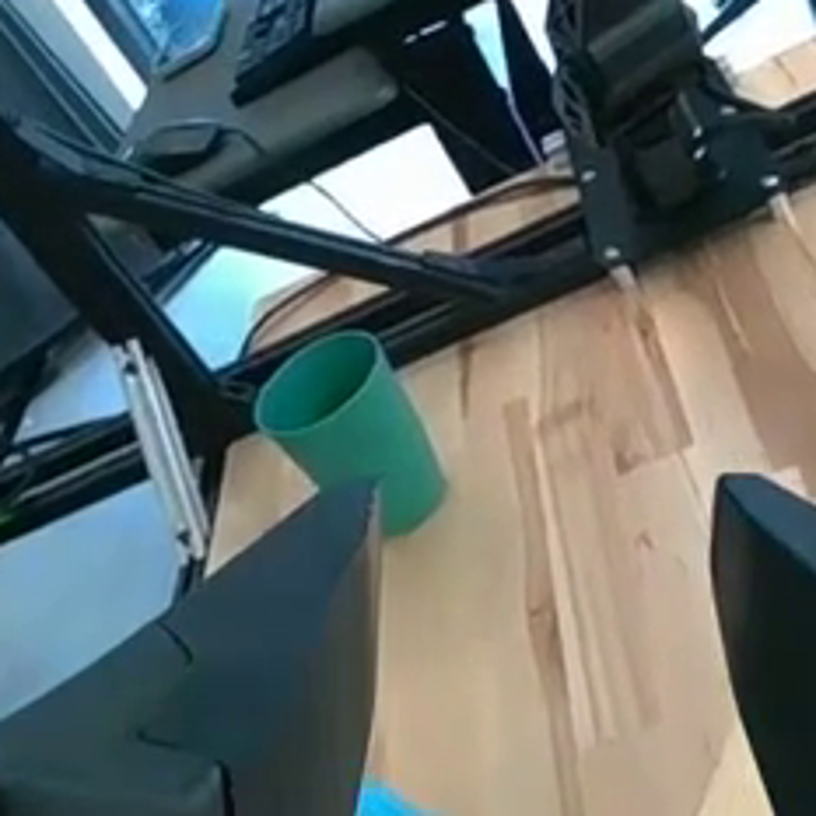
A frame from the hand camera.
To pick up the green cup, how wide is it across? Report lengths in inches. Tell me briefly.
To fit around the green cup, the fingers should spread 2.8 inches.
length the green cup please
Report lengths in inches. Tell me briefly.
Physically, the green cup is about 4.7 inches in length.
